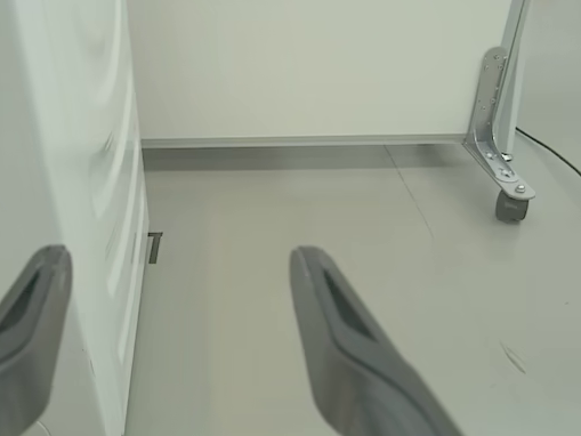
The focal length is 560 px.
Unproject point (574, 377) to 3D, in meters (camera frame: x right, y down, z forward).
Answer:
(0.315, 0.182, 0.700)

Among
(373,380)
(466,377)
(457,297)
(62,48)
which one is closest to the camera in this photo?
(373,380)

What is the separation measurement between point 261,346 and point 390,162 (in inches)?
21.97

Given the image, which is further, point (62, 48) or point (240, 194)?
point (240, 194)

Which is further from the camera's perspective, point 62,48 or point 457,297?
point 457,297

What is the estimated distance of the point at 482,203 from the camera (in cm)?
102.1

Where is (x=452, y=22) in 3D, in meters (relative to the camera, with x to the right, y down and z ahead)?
(0.237, -0.297, 0.942)

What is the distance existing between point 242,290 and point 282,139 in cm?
32.8

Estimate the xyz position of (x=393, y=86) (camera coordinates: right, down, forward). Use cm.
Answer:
(15.9, -21.4, 98.4)

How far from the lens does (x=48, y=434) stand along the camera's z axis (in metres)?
0.450

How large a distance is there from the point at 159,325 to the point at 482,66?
66.1 cm

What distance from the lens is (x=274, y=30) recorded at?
2.969 feet

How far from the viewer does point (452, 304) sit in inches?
31.27

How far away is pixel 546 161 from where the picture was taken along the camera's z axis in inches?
45.80

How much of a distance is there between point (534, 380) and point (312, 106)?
0.530 m

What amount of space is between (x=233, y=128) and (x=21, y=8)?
705 millimetres

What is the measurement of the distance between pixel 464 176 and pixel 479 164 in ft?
0.240

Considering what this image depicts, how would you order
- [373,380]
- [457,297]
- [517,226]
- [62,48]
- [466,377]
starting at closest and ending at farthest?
[373,380] < [62,48] < [466,377] < [457,297] < [517,226]

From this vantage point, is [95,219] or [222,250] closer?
[95,219]

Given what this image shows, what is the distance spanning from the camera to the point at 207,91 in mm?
943

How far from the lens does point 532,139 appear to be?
1.250m

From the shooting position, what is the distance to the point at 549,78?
1570 mm

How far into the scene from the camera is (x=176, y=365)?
2.151 ft
